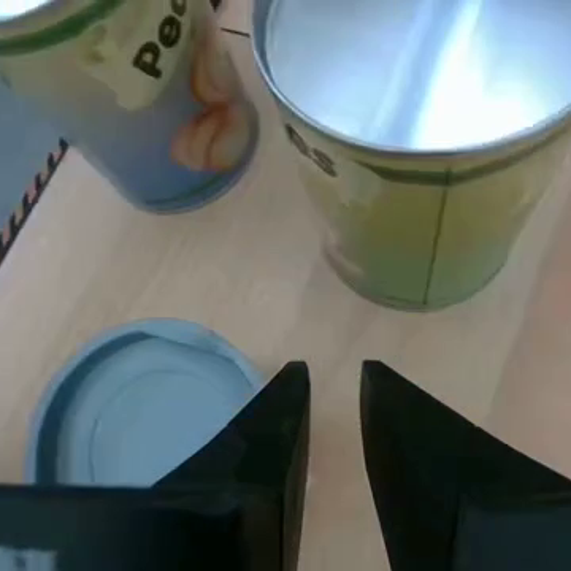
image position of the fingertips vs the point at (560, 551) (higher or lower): higher
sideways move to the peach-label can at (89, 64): 59 millimetres to the left
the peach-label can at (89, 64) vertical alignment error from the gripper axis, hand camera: 65 millimetres up
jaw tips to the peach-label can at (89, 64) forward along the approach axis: 42 millimetres
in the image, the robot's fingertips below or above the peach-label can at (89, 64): below
